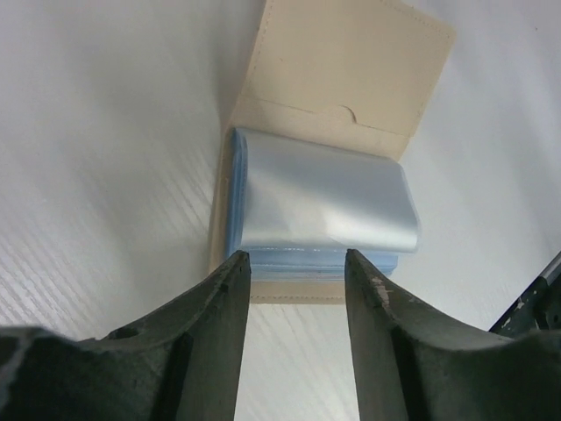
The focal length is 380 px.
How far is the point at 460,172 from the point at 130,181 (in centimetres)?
20.2

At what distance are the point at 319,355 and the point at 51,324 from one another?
0.420 feet

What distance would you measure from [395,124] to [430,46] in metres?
0.041

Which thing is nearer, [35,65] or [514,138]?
[35,65]

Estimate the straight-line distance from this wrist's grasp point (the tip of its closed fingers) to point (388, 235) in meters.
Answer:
0.062

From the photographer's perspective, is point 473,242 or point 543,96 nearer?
point 473,242

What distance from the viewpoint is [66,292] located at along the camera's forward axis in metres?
0.156

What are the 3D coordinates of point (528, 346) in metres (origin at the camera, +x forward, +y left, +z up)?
(0.035, -0.024, -0.013)

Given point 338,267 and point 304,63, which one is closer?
point 304,63

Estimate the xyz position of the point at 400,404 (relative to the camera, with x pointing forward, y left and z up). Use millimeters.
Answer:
(68, -22, -36)

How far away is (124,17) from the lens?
163mm

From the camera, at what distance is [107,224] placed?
0.531 feet

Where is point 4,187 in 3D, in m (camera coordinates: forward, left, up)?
(0.148, 0.104, 0.009)

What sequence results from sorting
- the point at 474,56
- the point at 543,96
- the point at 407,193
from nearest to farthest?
the point at 407,193
the point at 474,56
the point at 543,96

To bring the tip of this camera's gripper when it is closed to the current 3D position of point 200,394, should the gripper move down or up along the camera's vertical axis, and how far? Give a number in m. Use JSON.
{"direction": "down", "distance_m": 0.018}

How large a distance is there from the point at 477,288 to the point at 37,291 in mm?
256

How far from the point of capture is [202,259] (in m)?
0.178

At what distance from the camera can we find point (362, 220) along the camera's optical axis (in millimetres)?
181

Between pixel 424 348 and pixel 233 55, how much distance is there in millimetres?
164

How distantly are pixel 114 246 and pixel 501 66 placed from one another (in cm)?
27.6

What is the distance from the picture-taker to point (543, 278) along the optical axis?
28.9 centimetres

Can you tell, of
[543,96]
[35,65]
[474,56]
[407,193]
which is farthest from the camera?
[543,96]

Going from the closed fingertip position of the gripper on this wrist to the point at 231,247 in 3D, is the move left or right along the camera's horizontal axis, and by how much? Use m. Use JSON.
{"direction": "left", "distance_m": 0.027}

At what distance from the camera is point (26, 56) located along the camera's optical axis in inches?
5.88

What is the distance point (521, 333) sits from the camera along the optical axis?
0.279 m

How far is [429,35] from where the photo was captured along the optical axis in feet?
0.600

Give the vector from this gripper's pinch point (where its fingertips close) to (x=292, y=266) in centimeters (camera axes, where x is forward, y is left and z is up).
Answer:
(2.7, 0.1, -0.7)
